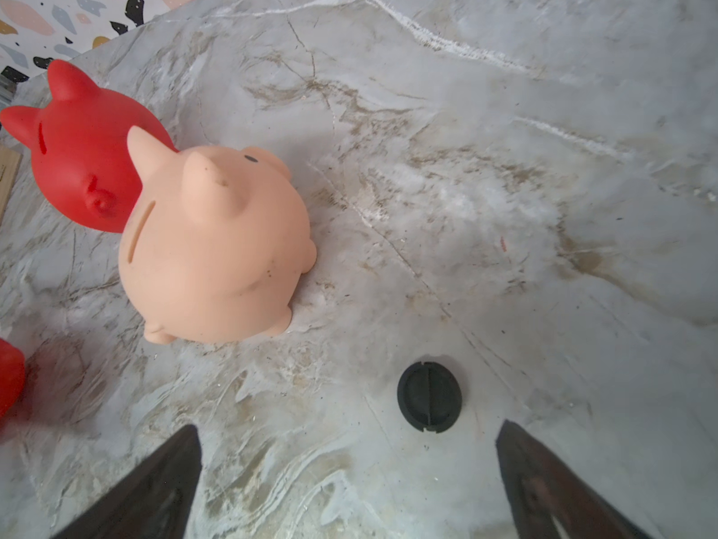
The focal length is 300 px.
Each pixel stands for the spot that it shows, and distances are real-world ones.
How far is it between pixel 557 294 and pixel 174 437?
7.33 inches

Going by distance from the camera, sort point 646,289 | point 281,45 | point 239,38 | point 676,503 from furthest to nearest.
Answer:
point 239,38 → point 281,45 → point 646,289 → point 676,503

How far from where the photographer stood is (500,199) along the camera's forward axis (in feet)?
0.639

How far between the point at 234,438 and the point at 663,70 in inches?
13.72

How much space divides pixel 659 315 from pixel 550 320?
0.046m

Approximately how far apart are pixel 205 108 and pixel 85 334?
253 millimetres

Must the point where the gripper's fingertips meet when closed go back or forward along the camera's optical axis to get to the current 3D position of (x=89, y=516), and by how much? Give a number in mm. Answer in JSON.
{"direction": "back", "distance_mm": 35}

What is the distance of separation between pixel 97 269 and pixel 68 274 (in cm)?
5.2

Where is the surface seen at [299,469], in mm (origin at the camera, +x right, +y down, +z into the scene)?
(-38, 118, 192)

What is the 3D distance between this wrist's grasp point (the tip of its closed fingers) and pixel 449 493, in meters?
0.104

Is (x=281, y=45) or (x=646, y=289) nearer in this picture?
(x=646, y=289)

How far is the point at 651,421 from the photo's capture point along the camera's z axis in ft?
0.476

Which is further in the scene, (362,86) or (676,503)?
(362,86)

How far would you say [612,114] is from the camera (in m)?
0.186

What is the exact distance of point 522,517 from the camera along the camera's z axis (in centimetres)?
8.5

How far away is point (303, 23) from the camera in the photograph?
1.012 feet

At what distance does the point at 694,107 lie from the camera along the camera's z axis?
0.173 metres

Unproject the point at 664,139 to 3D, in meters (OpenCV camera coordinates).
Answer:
(0.171, -0.068, 0.174)

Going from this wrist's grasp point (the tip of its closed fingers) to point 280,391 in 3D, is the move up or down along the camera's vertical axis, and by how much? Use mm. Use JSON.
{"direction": "down", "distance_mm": 29}

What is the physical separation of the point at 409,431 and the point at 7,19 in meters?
0.802

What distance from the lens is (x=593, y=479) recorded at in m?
0.146

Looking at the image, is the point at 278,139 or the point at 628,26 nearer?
the point at 628,26

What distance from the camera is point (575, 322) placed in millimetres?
164

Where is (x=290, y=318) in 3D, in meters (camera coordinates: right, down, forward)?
(-0.050, 0.033, 0.220)

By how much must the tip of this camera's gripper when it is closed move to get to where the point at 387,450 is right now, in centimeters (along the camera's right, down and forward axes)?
(1.9, 4.9, 8.3)

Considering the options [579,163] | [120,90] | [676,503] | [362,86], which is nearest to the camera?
[676,503]

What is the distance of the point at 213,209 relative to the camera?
142mm
